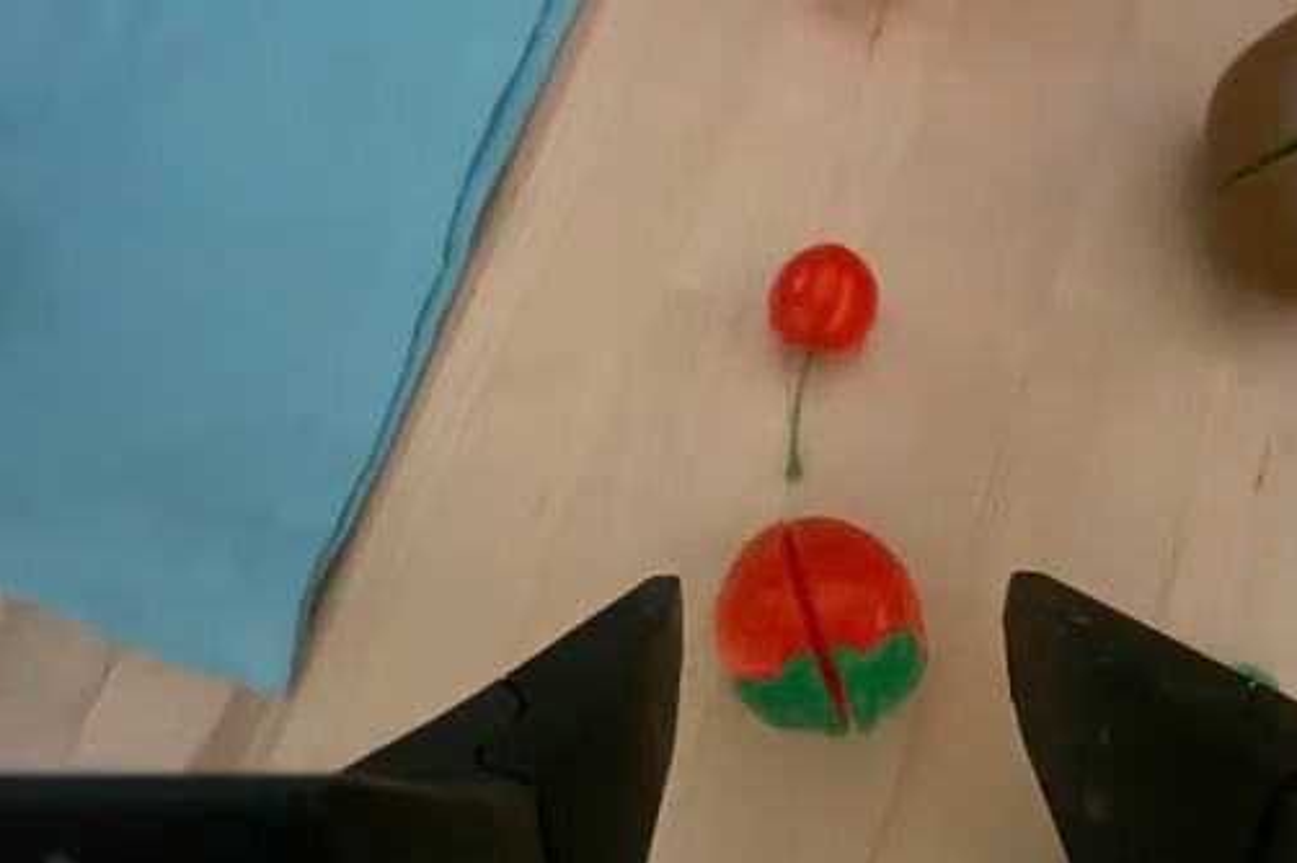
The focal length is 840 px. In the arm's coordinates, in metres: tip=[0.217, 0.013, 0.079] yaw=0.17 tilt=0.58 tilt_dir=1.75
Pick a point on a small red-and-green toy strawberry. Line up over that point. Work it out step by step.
Small red-and-green toy strawberry: at (817, 623)
Where the gripper would land: (805, 636)
Error right in the picture ≈ 0.002 m
Error up in the picture ≈ 0.002 m
Picture right, in the arm's axes = (cos(yaw), sin(yaw)) = (cos(0.17), sin(0.17)) = (0.986, 0.169)
Picture up, in the arm's axes = (-sin(yaw), cos(yaw)) = (-0.169, 0.986)
Move = error right × picture right + error up × picture up = 0.002 × (0.986, 0.169) + 0.002 × (-0.169, 0.986) = (0.002, 0.002) m
Target = tip + move = (0.217, 0.013) + (0.002, 0.002) = (0.219, 0.015) m
Length of the move = √(0.002² + 0.002²) = 0.003 m
Lined up before moving (within 0.02 m)? 0.003 < 0.02, so yes
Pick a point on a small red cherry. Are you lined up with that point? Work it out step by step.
Small red cherry: at (822, 295)
Where the gripper would land: (805, 636)
Error right in the picture ≈ 0.006 m
Error up in the picture ≈ 0.076 m
Picture right, in the arm's axes = (cos(yaw), sin(yaw)) = (cos(0.17), sin(0.17)) = (0.986, 0.169)
Picture up, in the arm's axes = (-sin(yaw), cos(yaw)) = (-0.169, 0.986)
Move = error right × picture right + error up × picture up = 0.006 × (0.986, 0.169) + 0.076 × (-0.169, 0.986) = (-0.007, 0.076) m
Target = tip + move = (0.217, 0.013) + (-0.007, 0.076) = (0.210, 0.089) m
Length of the move = √((-0.007)² + 0.076²) = 0.076 m
Lined up (within 0.02 m)? 0.076 ≥ 0.02, so no
